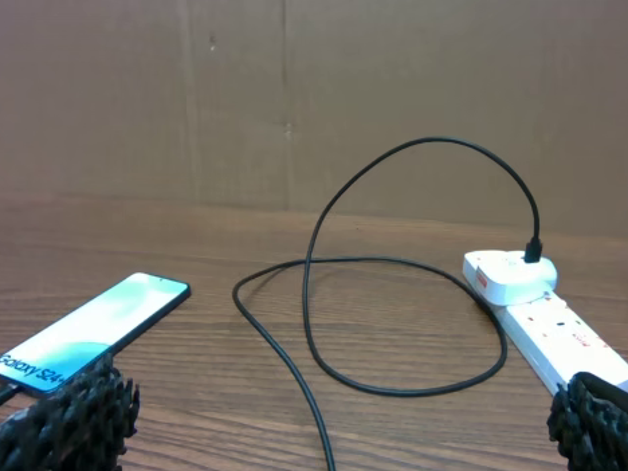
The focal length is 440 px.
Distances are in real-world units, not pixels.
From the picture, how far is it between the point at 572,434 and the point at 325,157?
54.6 cm

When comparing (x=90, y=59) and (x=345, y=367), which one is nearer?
(x=345, y=367)

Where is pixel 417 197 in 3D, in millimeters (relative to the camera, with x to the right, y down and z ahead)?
(148, -53, 607)

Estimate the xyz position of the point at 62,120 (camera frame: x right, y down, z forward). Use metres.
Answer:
(-0.370, -0.171, 0.676)

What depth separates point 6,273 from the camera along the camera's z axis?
50.7cm

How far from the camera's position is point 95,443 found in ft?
0.28

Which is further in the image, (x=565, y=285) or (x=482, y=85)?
(x=482, y=85)

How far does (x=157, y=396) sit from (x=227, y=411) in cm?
5.7

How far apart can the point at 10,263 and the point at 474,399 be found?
0.52 m

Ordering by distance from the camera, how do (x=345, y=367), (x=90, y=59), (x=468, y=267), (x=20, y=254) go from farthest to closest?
1. (x=90, y=59)
2. (x=20, y=254)
3. (x=468, y=267)
4. (x=345, y=367)

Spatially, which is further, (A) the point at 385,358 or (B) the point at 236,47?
(B) the point at 236,47

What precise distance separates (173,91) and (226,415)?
0.46 m

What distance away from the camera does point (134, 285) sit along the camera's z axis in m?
0.46

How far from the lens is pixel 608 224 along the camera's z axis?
1.842 feet

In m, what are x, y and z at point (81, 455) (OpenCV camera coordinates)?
(-0.042, 0.040, 0.082)

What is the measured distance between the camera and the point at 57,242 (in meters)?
0.58

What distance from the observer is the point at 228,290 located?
1.535 ft

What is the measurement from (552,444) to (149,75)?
62.7cm

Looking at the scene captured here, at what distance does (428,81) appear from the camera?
0.54 m

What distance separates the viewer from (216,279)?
48.5cm

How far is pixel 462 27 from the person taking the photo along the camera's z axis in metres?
0.51

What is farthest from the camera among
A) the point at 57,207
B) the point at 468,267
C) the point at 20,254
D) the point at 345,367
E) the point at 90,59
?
the point at 57,207

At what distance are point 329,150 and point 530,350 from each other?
371mm
